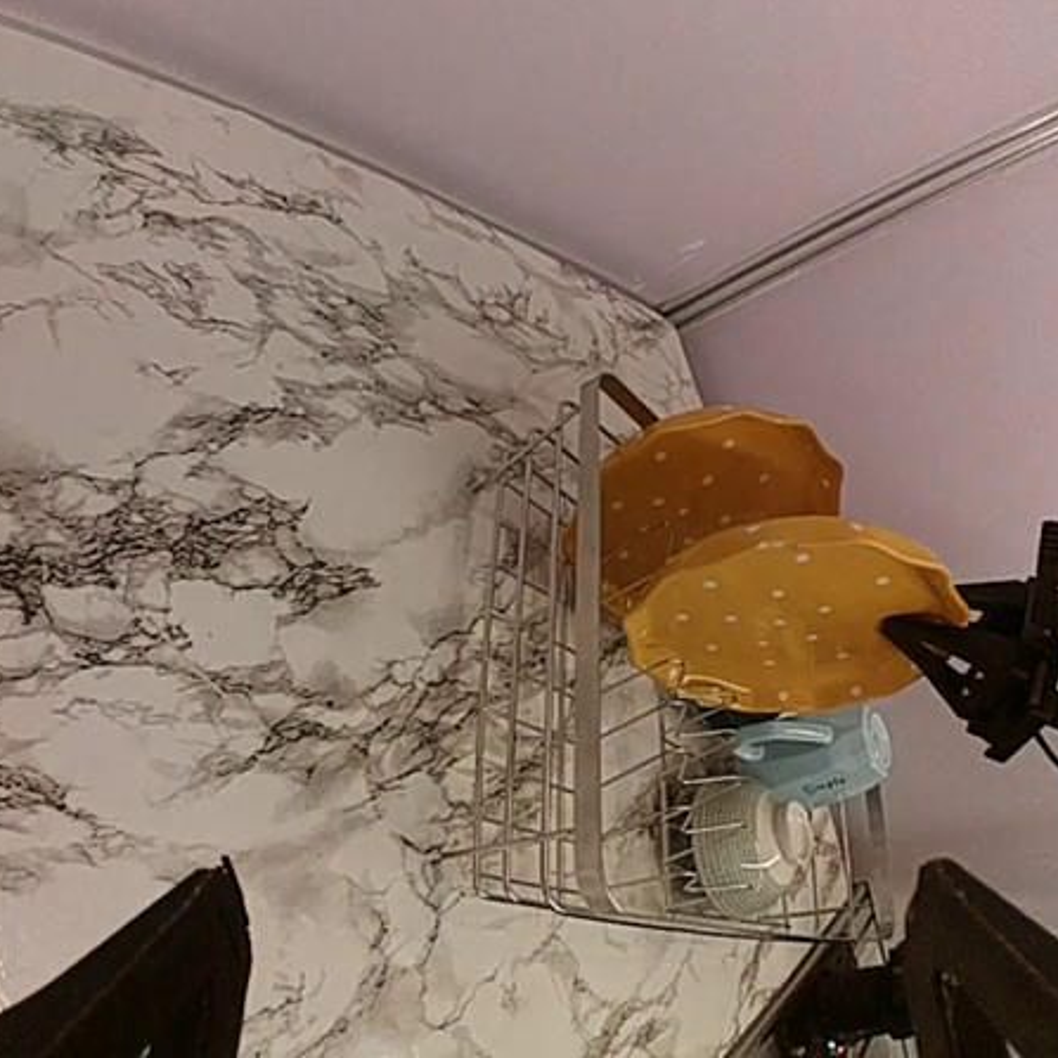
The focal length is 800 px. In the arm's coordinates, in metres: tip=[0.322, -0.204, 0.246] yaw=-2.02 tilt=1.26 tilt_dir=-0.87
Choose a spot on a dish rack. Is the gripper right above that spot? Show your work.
Dish rack: pixel (533, 706)
Going straight down, the gripper lands at: (40, 909)
Error right in the picture ≈ 0.265 m
Error up in the picture ≈ 0.170 m
Picture right, in the arm's axes = (cos(yaw), sin(yaw)) = (cos(-2.02), sin(-2.02)) = (-0.434, -0.901)
Picture up, in the arm's axes = (-sin(yaw), cos(yaw)) = (0.901, -0.434)
Move = error right * picture right + error up * picture up = 0.265 * (-0.434, -0.901) + 0.170 * (0.901, -0.434) = (0.038, -0.313) m
Goal = tip + move = (0.322, -0.204) + (0.038, -0.313) = (0.360, -0.517) m
Distance to move = sqrt(0.038^2 + (-0.313)^2) = 0.315 m
Lined up (within 0.02 m)? 0.315 >= 0.02, so no
